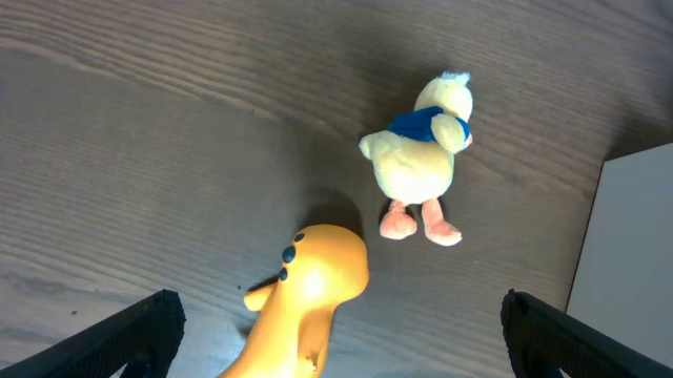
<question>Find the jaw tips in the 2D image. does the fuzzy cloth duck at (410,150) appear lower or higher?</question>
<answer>In the 2D image, the fuzzy cloth duck at (410,150) appears higher than the jaw tips.</answer>
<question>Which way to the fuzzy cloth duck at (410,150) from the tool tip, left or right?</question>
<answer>It's right for the fuzzy cloth duck at (410,150).</answer>
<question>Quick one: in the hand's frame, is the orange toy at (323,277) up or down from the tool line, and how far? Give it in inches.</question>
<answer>Move the gripper 3.6 in down.</answer>
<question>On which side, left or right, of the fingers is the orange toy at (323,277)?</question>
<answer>That's left.</answer>
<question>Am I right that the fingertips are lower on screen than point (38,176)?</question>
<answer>Yes.</answer>
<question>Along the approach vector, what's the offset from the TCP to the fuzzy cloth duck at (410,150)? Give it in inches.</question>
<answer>About 6.9 in.</answer>
